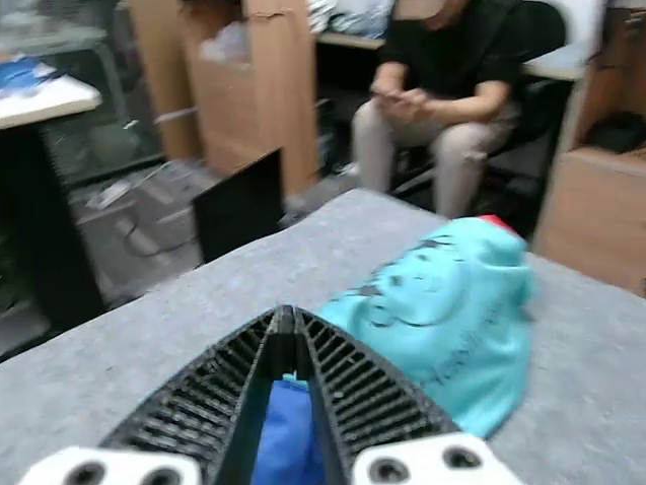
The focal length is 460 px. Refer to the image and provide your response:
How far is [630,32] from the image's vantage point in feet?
3.365

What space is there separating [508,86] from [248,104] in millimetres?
1047

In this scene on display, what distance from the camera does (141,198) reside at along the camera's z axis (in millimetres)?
2206

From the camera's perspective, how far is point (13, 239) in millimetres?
1163

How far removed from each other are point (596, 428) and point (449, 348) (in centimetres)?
12.1

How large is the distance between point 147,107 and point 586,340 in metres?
2.416

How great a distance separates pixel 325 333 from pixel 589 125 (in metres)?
1.230

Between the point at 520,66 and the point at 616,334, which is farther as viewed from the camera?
the point at 520,66

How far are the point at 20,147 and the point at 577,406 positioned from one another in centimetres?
120.4

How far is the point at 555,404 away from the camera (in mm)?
370

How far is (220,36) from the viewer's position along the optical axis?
1.901 meters

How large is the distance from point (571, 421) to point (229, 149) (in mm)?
2018

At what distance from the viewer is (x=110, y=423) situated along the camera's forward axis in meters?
0.382

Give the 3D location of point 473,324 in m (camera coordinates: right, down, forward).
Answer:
(0.122, 0.067, 0.381)

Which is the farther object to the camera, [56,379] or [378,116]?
[378,116]

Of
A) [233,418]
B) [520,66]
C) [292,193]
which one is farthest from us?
[292,193]

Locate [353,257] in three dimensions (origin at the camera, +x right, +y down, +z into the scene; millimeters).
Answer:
(36, 17, 546)

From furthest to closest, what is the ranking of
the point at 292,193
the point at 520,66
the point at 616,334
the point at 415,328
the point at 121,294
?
the point at 292,193 > the point at 121,294 > the point at 520,66 > the point at 616,334 > the point at 415,328

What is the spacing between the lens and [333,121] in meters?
2.328

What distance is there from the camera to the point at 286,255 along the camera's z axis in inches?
21.86

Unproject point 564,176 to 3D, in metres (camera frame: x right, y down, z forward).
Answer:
(0.554, -0.153, 1.076)

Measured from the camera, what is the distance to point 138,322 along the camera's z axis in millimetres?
475

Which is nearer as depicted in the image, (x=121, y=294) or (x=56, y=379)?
(x=56, y=379)
